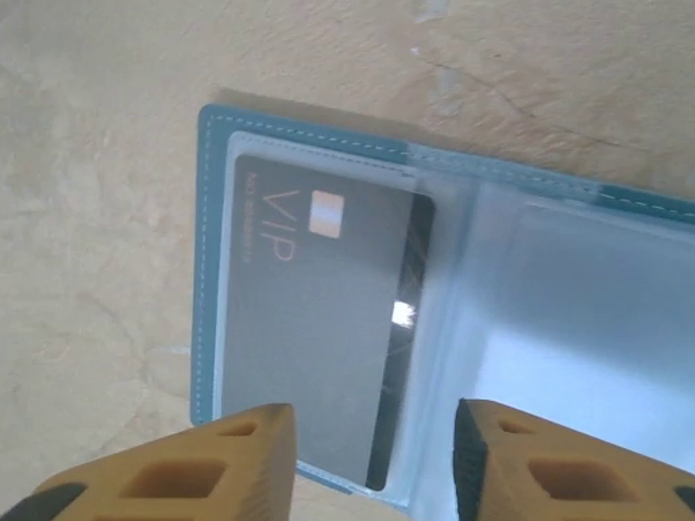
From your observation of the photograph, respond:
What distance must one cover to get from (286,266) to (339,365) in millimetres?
30

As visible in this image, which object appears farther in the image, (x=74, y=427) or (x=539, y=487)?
(x=74, y=427)

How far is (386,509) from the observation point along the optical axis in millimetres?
161

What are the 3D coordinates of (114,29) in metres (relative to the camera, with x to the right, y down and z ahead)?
(-0.067, -0.067, 0.153)

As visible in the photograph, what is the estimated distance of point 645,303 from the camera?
0.107 metres

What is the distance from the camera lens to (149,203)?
0.166 m

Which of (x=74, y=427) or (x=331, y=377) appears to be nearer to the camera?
(x=331, y=377)

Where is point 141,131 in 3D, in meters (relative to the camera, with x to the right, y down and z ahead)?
(-0.061, -0.038, 0.159)

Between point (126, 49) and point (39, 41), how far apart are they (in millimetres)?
35

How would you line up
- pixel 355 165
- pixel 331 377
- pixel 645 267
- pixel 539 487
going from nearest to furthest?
pixel 539 487
pixel 645 267
pixel 355 165
pixel 331 377

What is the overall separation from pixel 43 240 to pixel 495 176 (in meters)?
0.160

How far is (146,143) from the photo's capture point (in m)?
0.160

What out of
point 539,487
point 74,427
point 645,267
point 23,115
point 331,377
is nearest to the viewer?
point 539,487

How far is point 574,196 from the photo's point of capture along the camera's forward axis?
0.352 ft

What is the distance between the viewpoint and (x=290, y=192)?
13.8 cm

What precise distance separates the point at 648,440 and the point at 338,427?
0.080m

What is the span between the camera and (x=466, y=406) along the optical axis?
8.8 cm

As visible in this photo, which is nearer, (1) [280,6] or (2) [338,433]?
(1) [280,6]

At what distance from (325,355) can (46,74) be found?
4.92 inches

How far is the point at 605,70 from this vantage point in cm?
10.4

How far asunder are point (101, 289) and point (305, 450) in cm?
8.8

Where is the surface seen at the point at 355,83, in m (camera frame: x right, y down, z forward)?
(0.002, -0.043, 0.127)

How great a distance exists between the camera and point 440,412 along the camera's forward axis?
0.136 m
